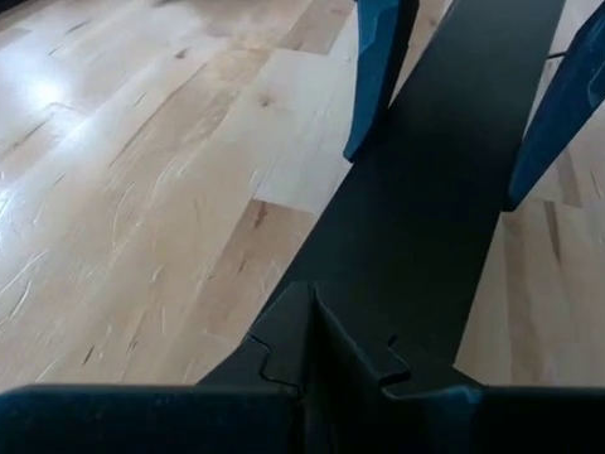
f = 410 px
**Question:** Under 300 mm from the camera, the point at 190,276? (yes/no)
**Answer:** yes

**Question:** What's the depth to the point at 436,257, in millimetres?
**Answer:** 122 mm

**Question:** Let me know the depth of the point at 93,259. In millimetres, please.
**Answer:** 183 mm

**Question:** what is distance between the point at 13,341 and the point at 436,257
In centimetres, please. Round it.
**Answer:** 16 cm

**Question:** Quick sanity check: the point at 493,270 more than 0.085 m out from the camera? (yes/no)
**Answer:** yes

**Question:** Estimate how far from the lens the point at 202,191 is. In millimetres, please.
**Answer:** 219 mm

